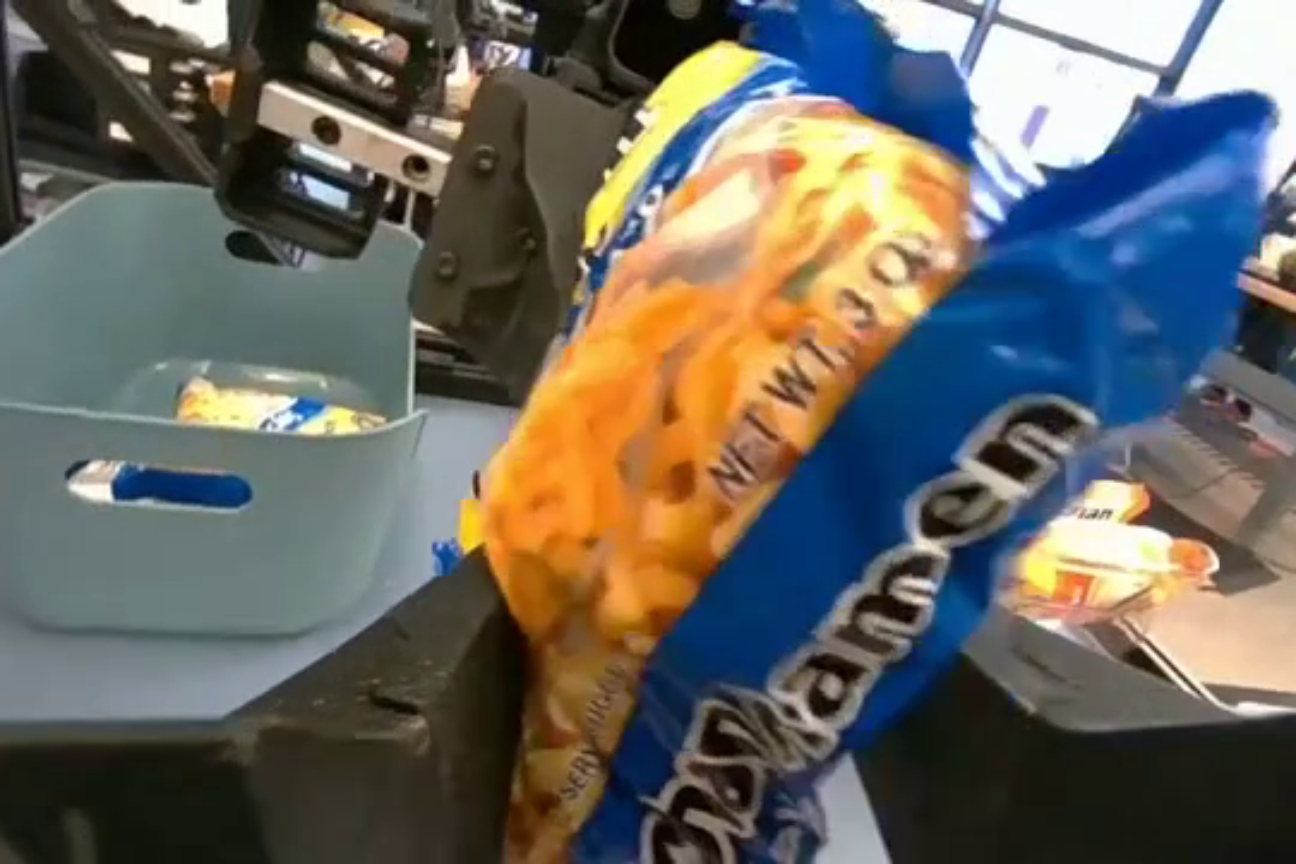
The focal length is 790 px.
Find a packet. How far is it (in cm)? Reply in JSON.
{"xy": [812, 411], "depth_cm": 6.5}
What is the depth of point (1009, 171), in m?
0.07
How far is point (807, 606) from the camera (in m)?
0.07
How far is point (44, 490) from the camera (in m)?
0.27
